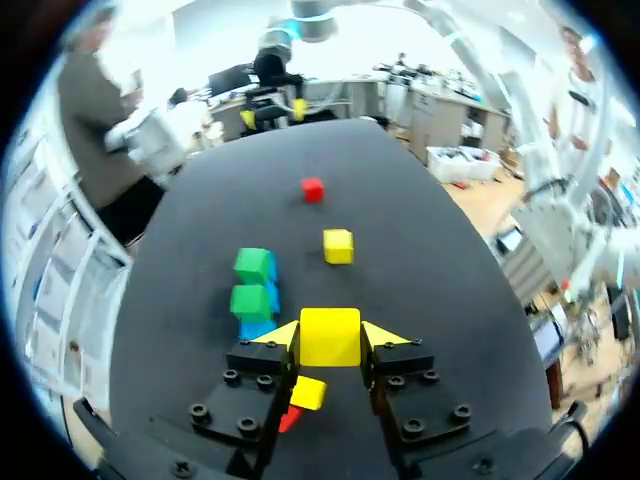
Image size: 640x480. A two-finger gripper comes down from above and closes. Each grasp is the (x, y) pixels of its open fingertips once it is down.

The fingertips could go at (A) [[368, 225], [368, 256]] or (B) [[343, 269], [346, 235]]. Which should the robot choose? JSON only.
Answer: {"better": "B", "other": "misses"}

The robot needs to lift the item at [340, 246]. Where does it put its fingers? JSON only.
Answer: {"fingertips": [[318, 252], [359, 250]]}

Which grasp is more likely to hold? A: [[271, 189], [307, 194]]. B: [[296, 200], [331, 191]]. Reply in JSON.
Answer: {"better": "B", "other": "finger_hits_object"}

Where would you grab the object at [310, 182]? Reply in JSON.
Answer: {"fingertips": [[299, 196], [329, 191]]}

